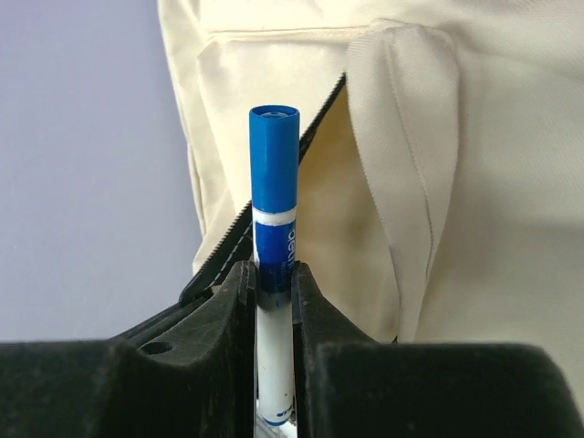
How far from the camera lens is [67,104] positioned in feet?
1.719

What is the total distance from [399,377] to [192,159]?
319 millimetres

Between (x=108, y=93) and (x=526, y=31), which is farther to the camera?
(x=108, y=93)

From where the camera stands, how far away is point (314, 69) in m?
0.197

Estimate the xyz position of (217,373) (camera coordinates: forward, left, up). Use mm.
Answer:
(62, 12, -24)

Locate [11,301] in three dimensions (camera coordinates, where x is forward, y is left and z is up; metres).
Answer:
(0.506, 0.364, -0.107)

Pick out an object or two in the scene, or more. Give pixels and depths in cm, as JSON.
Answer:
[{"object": "blue cap", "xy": [274, 174], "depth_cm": 11.8}]

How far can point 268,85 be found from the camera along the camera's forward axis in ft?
0.707

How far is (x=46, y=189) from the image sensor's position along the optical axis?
51.8cm

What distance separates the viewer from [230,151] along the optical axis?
233 millimetres

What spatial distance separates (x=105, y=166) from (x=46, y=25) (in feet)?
0.626

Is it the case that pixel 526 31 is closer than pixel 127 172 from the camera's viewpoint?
Yes

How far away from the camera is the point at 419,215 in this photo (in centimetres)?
17.1

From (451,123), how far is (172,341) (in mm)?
133

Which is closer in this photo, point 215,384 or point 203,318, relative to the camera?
point 215,384

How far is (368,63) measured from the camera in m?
0.149

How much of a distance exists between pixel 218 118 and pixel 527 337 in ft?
0.626

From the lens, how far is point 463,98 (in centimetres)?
15.6
